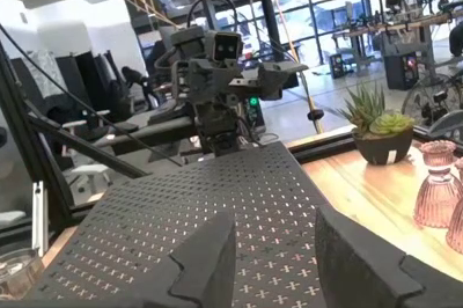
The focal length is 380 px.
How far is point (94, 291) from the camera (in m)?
0.235
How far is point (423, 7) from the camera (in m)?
4.380
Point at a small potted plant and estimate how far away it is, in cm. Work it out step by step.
Pixel: (382, 132)
Endpoints: (346, 101), (405, 153)
Size in pixels = √((405 − 346)² + (153 − 101)²) = 79 px
True size ≈ 14.6 cm
Depth = focal length × true size ÷ size in pixels = 380 × 14.6 ÷ 79 = 70.2 cm
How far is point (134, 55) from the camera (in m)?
5.471
